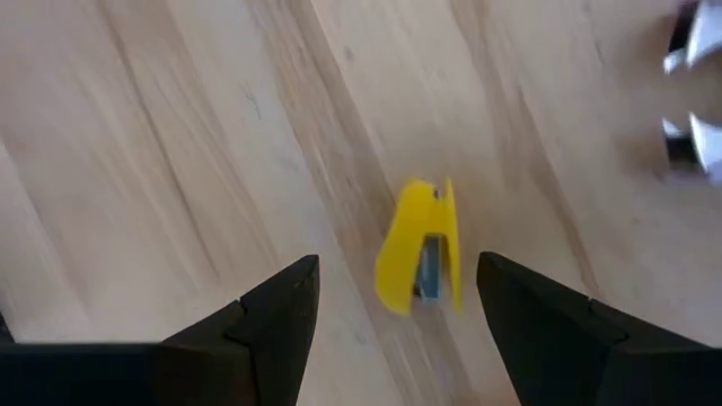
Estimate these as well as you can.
What move do the gripper fingers need, in their own frame, to reach the small yellow staple remover at (x=421, y=262), in millimeters? Write numbers in words.

Six millimetres to the right, five millimetres up, six millimetres back

